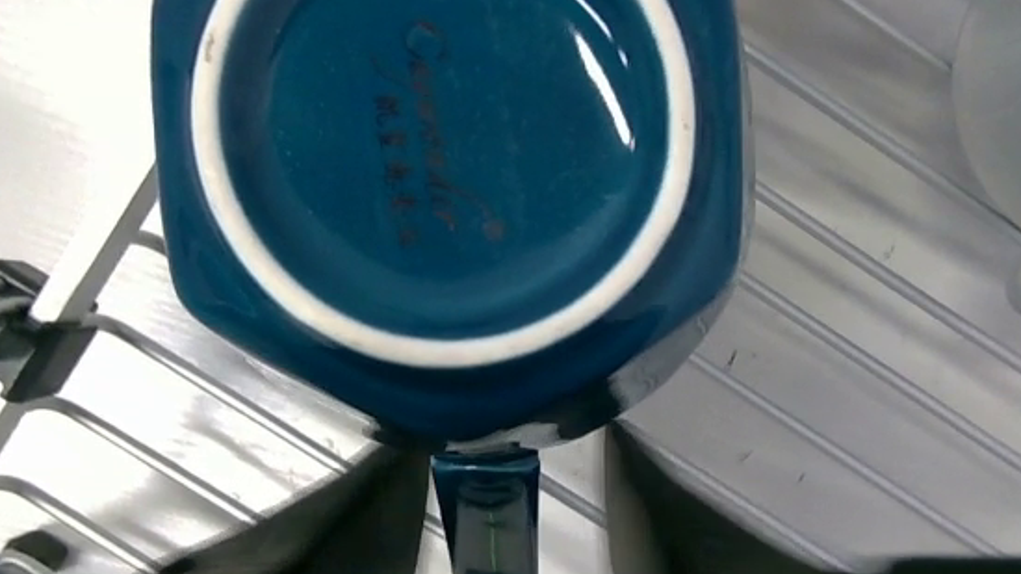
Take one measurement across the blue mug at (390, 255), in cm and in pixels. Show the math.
Physical span ≈ 5.7 cm
Endpoints: (171, 255), (739, 255)
Span in the image = 739 − 171 = 568 px
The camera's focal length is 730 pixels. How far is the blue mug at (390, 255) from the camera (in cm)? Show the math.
Distance from the camera = focal length × physical span ÷ span in the image = 730 × 5.7 ÷ 568 = 7.3 cm
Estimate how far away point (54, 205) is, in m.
0.221
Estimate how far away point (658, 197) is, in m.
0.069
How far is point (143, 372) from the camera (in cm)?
22.5
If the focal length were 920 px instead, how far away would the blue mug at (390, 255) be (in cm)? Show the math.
Distance from the camera = focal length × physical span ÷ span in the image = 920 × 5.7 ÷ 568 = 9.2 cm
